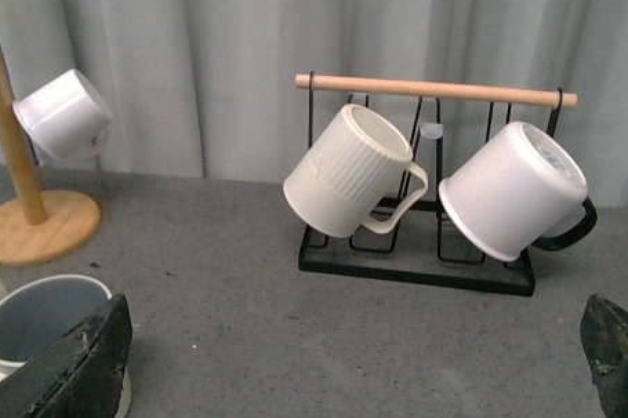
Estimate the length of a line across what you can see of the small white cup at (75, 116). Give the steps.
Physical size ≈ 7.6 cm
Edge pixels: (34, 141), (102, 100)
Size in the image = √((102 − 34)² + (141 − 100)²) = 79 px
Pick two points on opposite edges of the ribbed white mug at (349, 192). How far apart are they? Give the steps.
Physical size ≈ 11.3 cm
Edge pixels: (319, 230), (398, 131)
Size in the image = √((398 − 319)² + (230 − 131)²) = 127 px
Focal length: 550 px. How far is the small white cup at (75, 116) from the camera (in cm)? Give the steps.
Depth = focal length × physical size / size in the image = 550 × 7.6 / 79 = 52.9 cm
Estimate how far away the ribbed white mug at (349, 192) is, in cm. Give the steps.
Depth = focal length × physical size / size in the image = 550 × 11.3 / 127 = 48.9 cm
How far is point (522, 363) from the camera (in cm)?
44.4
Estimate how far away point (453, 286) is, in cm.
52.3
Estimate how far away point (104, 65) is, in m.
0.649
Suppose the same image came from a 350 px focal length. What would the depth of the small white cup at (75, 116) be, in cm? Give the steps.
Depth = focal length × physical size / size in the image = 350 × 7.6 / 79 = 33.7 cm
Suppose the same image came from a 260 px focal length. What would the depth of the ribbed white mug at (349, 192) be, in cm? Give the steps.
Depth = focal length × physical size / size in the image = 260 × 11.3 / 127 = 23.1 cm
